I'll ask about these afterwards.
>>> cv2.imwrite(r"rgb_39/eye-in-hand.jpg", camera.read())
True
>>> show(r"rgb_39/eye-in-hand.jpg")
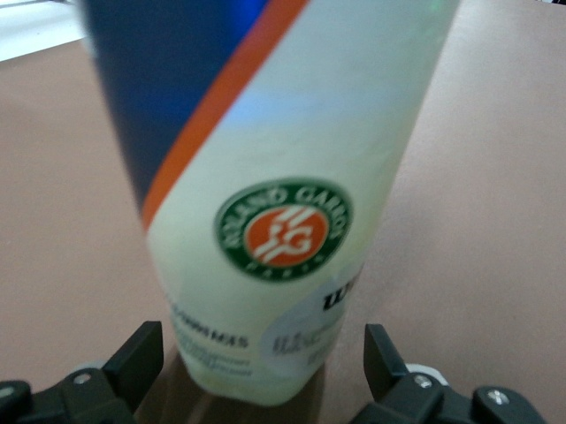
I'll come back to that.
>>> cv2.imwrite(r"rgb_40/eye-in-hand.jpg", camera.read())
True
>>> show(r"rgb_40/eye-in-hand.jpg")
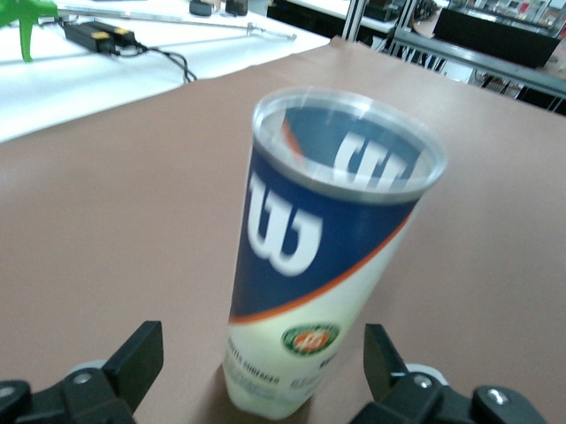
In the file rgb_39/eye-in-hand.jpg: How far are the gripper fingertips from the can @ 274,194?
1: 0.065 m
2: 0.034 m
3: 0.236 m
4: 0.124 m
4
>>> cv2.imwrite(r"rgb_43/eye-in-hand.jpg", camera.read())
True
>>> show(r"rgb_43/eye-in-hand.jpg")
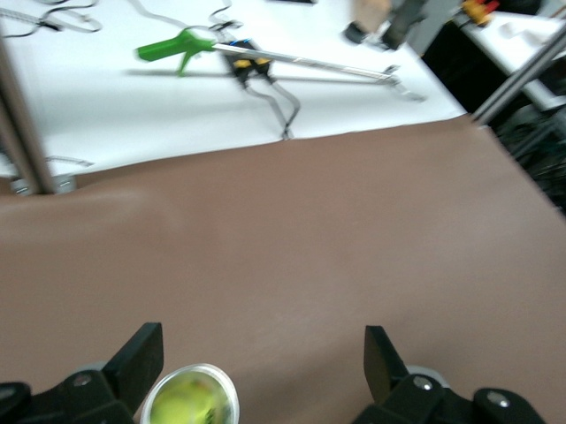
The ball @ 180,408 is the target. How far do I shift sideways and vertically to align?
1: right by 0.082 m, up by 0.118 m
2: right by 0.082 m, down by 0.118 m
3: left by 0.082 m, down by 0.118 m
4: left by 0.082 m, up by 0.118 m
3
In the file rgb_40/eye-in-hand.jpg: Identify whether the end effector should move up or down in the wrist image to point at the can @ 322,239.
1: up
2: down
1
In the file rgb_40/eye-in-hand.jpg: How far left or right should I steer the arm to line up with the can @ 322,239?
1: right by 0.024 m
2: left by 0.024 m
1
